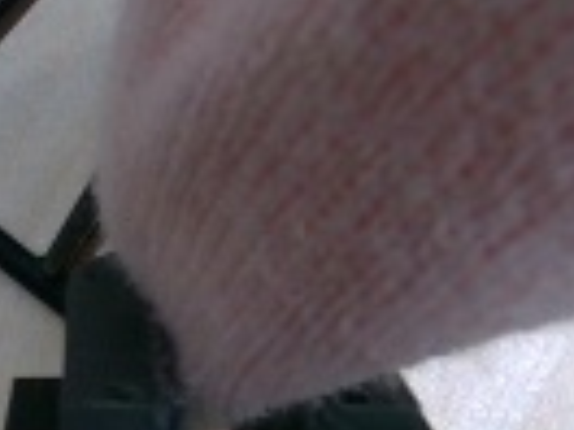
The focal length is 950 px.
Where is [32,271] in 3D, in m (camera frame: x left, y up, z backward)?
(0.037, -0.008, -0.132)

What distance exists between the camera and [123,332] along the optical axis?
0.089 m

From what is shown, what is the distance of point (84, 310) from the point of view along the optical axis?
0.092 metres

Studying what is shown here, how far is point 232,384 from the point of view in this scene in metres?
0.085

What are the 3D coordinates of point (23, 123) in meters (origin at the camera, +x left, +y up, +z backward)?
(0.040, 0.014, -0.139)

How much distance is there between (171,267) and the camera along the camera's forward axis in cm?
8.4

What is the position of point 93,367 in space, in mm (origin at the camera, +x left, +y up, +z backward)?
(18, -14, -83)

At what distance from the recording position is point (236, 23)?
0.228ft

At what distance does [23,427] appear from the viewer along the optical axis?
3.42 inches

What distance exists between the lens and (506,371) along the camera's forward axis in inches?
5.92

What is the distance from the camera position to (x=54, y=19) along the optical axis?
0.144 meters

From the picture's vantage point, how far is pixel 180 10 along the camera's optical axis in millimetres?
75
